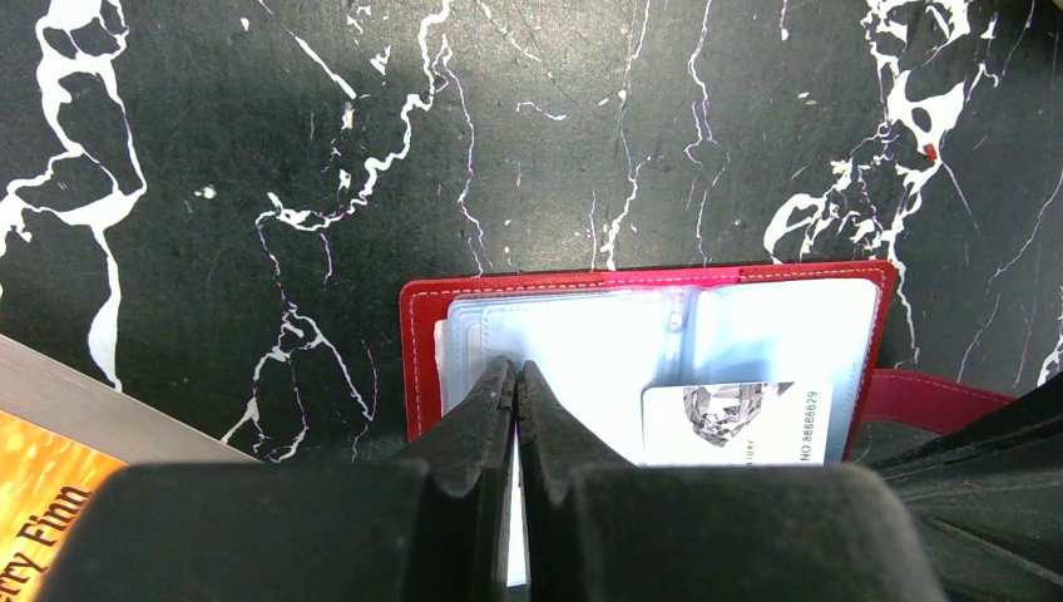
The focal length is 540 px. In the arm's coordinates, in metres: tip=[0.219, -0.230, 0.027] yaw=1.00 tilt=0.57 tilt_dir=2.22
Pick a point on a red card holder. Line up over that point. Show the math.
Red card holder: at (426, 295)
Spot straight below the gripper: (504, 351)
Error right in the image: about -0.022 m
Error up in the image: about 0.019 m
Image right, in the arm's axes = (cos(yaw), sin(yaw)) = (cos(1.00), sin(1.00)) = (0.540, 0.841)
Image up, in the arm's axes = (-sin(yaw), cos(yaw)) = (-0.841, 0.540)
Move = error right * image right + error up * image up = -0.022 * (0.540, 0.841) + 0.019 * (-0.841, 0.540) = (-0.028, -0.008) m
New position = tip + move = (0.219, -0.230) + (-0.028, -0.008) = (0.191, -0.238) m
Distance to move = sqrt((-0.028)^2 + (-0.008)^2) = 0.029 m
Already lined up (within 0.02 m)? 0.029 >= 0.02, so no
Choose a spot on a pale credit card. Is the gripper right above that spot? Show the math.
Pale credit card: at (743, 423)
Spot straight below the gripper: (504, 351)
Error right in the image: about 0.068 m
Error up in the image: about -0.019 m
Image right, in the arm's axes = (cos(yaw), sin(yaw)) = (cos(1.00), sin(1.00)) = (0.540, 0.841)
Image up, in the arm's axes = (-sin(yaw), cos(yaw)) = (-0.841, 0.540)
Move = error right * image right + error up * image up = 0.068 * (0.540, 0.841) + (-0.019) * (-0.841, 0.540) = (0.053, 0.047) m
New position = tip + move = (0.219, -0.230) + (0.053, 0.047) = (0.272, -0.183) m
Distance to move = sqrt(0.053^2 + 0.047^2) = 0.071 m
Lined up (within 0.02 m)? 0.071 >= 0.02, so no
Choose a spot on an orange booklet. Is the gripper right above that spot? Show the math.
Orange booklet: at (53, 470)
Spot straight below the gripper: (504, 351)
Error right in the image: about -0.111 m
Error up in the image: about -0.011 m
Image right, in the arm's axes = (cos(yaw), sin(yaw)) = (cos(1.00), sin(1.00)) = (0.540, 0.841)
Image up, in the arm's axes = (-sin(yaw), cos(yaw)) = (-0.841, 0.540)
Move = error right * image right + error up * image up = -0.111 * (0.540, 0.841) + (-0.011) * (-0.841, 0.540) = (-0.051, -0.099) m
New position = tip + move = (0.219, -0.230) + (-0.051, -0.099) = (0.168, -0.329) m
Distance to move = sqrt((-0.051)^2 + (-0.099)^2) = 0.111 m
Lined up (within 0.02 m)? 0.111 >= 0.02, so no
